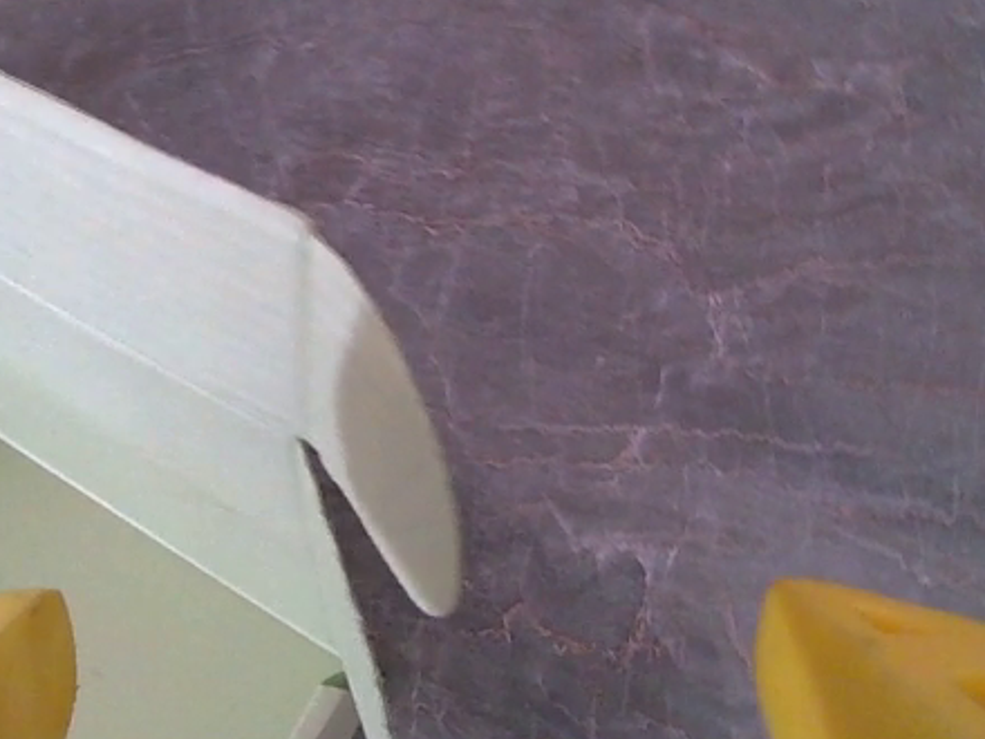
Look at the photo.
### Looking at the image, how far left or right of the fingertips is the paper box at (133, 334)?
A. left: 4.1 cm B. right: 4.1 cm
A.

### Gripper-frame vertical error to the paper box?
up: 1.1 cm

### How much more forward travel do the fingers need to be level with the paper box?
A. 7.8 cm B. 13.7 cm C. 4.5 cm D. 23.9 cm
C.

